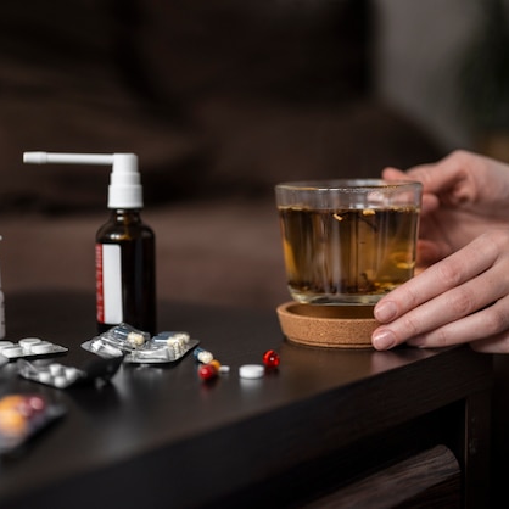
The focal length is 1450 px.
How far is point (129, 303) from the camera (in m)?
0.941
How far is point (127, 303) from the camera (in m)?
0.939
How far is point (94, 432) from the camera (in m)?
0.704
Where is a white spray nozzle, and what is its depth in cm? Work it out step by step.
Pixel: (117, 178)
Endpoints: (23, 152), (140, 188)
Apparent size = sqrt((140 - 23)**2 + (188 - 152)**2) = 122 px
True size ~ 7.9 cm
Depth = focal length * true size / apparent size = 1450 * 7.9 / 122 = 93.9 cm
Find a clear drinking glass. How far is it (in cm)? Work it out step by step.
Pixel: (348, 238)
Endpoints: (284, 253), (418, 221)
Apparent size = sqrt((418 - 284)**2 + (253 - 221)**2) = 138 px
True size ~ 8.5 cm
Depth = focal length * true size / apparent size = 1450 * 8.5 / 138 = 89.3 cm
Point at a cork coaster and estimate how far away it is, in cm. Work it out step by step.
Pixel: (328, 324)
Endpoints: (279, 320), (374, 329)
Apparent size = sqrt((374 - 279)**2 + (329 - 320)**2) = 95 px
True size ~ 5.7 cm
Depth = focal length * true size / apparent size = 1450 * 5.7 / 95 = 87.0 cm
